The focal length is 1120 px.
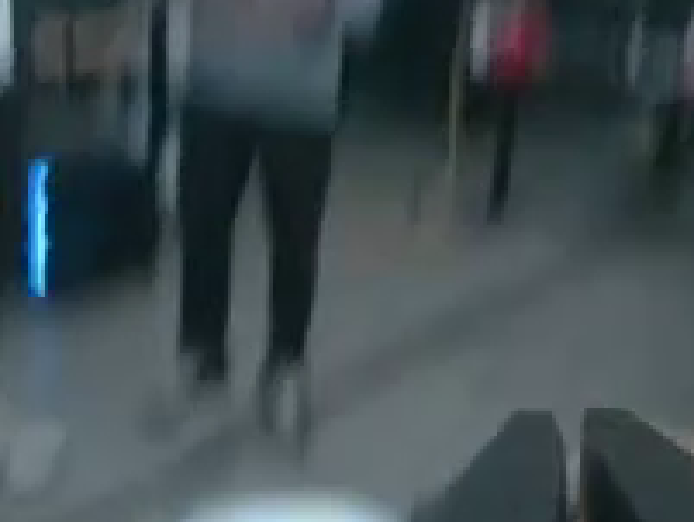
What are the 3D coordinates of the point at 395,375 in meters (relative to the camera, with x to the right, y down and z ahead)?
(0.137, 0.300, 2.972)

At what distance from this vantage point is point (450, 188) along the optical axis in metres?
4.317

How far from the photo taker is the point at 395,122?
4395 mm

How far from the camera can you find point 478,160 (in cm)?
431.1

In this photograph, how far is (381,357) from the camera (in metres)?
3.067

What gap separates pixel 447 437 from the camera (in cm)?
264.8

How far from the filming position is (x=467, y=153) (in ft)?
14.148

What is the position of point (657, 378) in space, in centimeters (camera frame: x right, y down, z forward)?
(85.3, 32.1, 298.8)

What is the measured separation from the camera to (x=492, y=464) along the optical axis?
0.091 metres

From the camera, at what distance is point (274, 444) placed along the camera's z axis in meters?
2.608

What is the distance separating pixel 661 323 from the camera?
3.376 metres
